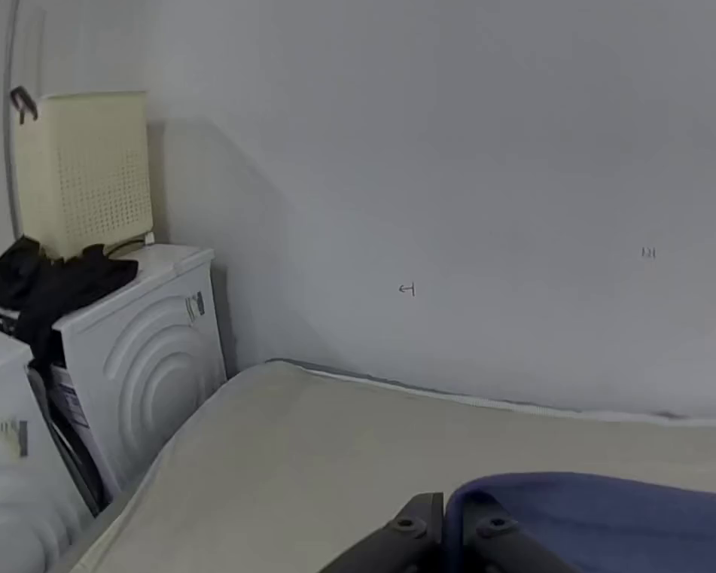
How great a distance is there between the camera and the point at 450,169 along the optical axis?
3.511 feet

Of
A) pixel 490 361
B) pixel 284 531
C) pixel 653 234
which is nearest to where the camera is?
pixel 284 531

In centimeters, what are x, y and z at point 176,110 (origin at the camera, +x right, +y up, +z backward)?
(-64.5, 59.8, -134.1)

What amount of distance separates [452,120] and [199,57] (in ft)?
2.854

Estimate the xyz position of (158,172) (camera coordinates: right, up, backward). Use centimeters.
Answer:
(-73.8, 41.3, -144.8)

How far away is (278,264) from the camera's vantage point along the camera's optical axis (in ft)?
4.467

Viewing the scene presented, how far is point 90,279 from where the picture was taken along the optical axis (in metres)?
0.928

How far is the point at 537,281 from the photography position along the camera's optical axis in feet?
3.505

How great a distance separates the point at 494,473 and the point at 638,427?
46.5 cm

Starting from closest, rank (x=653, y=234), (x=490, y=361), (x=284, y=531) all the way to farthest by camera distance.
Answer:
(x=284, y=531)
(x=653, y=234)
(x=490, y=361)

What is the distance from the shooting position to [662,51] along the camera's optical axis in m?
0.765

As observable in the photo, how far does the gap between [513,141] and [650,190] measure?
1.231ft

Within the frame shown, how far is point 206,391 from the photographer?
1.314 metres

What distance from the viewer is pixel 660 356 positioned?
3.225 feet

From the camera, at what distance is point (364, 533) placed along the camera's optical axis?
0.714 meters

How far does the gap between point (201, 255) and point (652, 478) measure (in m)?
1.352

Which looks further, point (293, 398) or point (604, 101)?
point (293, 398)

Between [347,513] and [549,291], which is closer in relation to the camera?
[347,513]

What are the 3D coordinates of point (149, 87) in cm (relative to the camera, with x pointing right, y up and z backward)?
(-78.2, 70.8, -135.9)

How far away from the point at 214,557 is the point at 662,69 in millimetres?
1444

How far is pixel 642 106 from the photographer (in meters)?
0.831

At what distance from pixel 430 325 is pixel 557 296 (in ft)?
1.229

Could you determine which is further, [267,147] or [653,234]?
[267,147]
